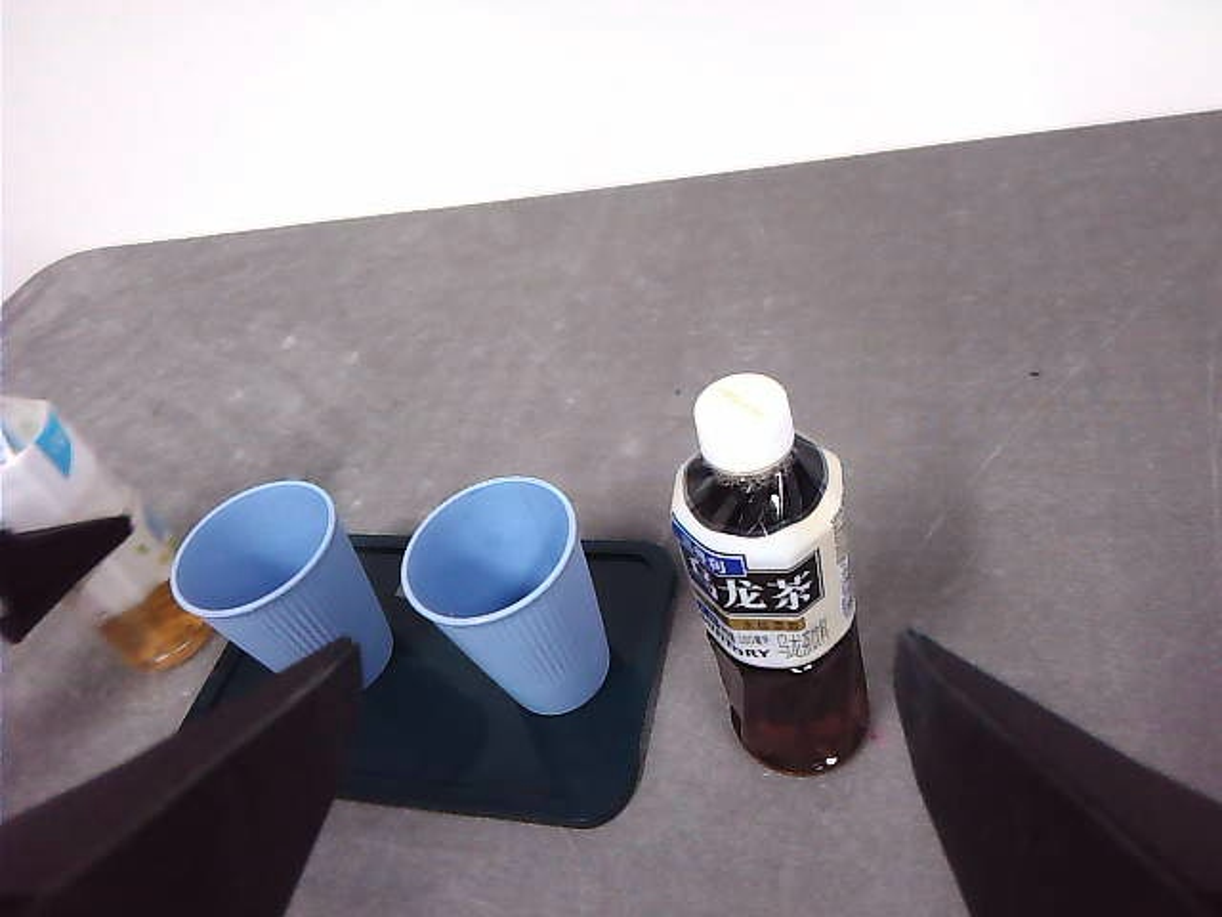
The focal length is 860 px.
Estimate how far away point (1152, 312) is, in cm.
53.8
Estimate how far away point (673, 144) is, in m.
0.766
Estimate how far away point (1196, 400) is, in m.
0.485
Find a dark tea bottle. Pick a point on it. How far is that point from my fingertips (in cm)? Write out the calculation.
Where the fingertips would meet: at (632, 662), depth ≈ 12.3 cm
Dark tea bottle: at (757, 511), depth ≈ 28.0 cm
Ahead = object depth - fingertip depth = 28.0 - 12.3 = 15.7 cm
Right of the fingertips ≈ 4.2 cm
Down from the fingertips ≈ -1.1 cm
Distance = √(ahead² + right² + down²) = √(15.7² + 4.2² + (-1.1)²) = 16.3 cm
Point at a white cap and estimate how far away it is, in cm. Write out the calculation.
Position in the image: (745, 421)
Edges: (735, 374), (752, 472)
Apparent size = √((752 - 735)² + (472 - 374)²) = 99 px
True size ≈ 3.2 cm
Distance from the camera = focal length · true size / apparent size = 860 · 3.2 / 99 = 27.8 cm
